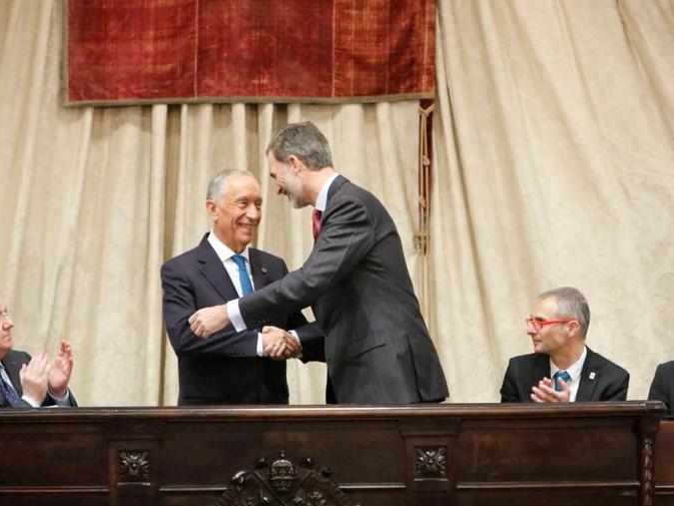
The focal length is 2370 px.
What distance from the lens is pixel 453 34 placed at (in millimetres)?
11662

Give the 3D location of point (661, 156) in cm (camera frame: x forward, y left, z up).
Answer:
(1135, -156, 46)

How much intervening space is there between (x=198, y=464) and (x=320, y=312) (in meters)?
1.32

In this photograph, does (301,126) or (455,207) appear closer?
(301,126)

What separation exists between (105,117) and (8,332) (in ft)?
11.4

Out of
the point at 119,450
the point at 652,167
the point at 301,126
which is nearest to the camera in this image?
the point at 119,450

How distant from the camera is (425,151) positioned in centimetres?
1164

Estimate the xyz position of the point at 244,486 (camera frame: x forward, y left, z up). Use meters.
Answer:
(7.03, 0.27, -0.69)

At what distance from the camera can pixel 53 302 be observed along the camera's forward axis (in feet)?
38.0

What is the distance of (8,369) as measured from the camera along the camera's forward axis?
8.83 m

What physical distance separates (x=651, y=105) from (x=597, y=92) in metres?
0.27

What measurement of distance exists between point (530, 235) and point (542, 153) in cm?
42

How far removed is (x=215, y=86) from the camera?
11.6m

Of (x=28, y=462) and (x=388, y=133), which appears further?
(x=388, y=133)

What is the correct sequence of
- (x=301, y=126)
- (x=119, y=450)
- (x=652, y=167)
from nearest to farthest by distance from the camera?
(x=119, y=450) → (x=301, y=126) → (x=652, y=167)

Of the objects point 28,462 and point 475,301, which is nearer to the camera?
point 28,462

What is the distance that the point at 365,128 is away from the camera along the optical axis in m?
11.7

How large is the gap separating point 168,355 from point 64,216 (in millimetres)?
868

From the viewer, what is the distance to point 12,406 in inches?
326

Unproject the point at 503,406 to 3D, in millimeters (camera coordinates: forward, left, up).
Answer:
(7018, -493, -454)

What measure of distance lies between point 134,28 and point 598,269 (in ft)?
8.49

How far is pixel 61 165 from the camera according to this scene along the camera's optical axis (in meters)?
11.8

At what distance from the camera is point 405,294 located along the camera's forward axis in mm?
8234
